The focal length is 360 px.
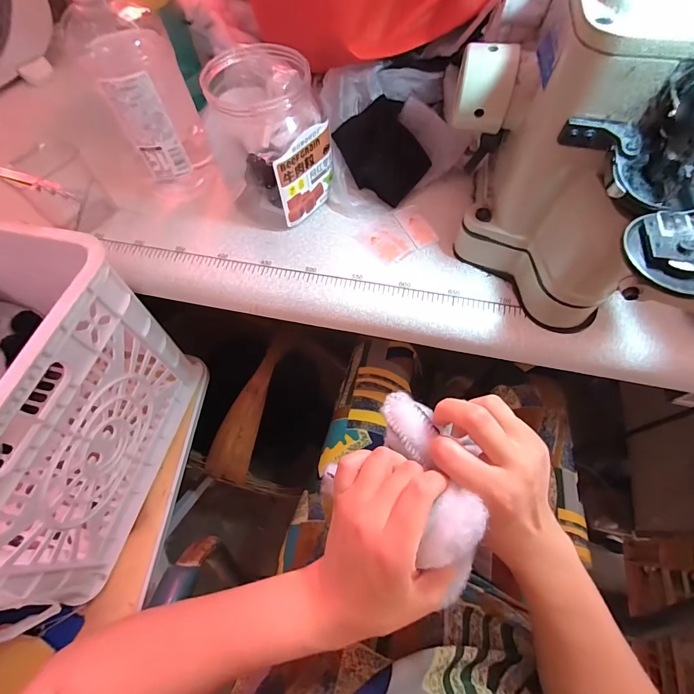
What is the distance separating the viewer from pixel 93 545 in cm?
43.6

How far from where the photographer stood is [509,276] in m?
0.369

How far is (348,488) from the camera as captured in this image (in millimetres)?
254

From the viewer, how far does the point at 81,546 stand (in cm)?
42.5

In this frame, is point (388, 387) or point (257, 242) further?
point (388, 387)

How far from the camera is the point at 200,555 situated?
37.1 cm

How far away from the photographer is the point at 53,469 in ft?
1.144

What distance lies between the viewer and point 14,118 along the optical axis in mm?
556

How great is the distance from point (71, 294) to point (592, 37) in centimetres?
42.3

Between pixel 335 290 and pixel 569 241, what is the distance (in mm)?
212

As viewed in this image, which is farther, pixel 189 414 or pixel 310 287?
pixel 189 414

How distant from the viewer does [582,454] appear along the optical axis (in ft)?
3.373

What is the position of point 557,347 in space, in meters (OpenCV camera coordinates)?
(0.206, 0.001, 0.354)

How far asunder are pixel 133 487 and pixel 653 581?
82.5 centimetres

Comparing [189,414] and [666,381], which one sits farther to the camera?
[189,414]

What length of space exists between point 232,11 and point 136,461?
2.064ft

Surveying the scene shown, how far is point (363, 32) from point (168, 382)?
48.5cm

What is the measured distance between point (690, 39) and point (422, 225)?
0.238 m

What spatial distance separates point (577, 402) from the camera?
102.1 centimetres

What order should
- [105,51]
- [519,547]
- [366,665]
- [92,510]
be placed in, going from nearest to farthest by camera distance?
[519,547] → [366,665] → [105,51] → [92,510]

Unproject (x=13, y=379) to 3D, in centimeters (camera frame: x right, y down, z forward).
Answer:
(-26.2, 2.5, 28.5)

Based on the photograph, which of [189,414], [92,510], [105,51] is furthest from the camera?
[189,414]

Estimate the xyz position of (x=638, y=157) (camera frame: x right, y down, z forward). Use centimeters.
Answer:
(18.6, -12.0, 23.0)
